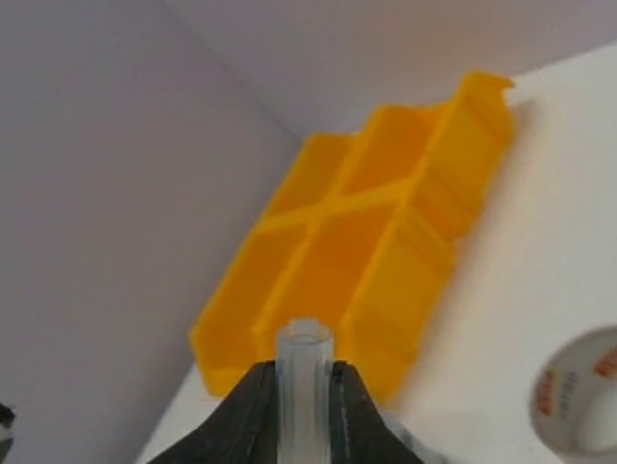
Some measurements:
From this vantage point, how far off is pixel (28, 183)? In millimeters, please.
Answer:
roughly 817 millimeters
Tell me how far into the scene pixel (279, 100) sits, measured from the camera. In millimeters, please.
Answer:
roughly 995 millimeters
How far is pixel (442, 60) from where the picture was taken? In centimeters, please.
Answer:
roughly 79.3 centimeters
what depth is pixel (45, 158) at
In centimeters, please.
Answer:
roughly 83.1 centimeters
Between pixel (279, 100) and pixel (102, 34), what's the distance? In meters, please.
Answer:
roughly 0.239 meters
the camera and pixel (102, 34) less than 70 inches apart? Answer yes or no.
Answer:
yes
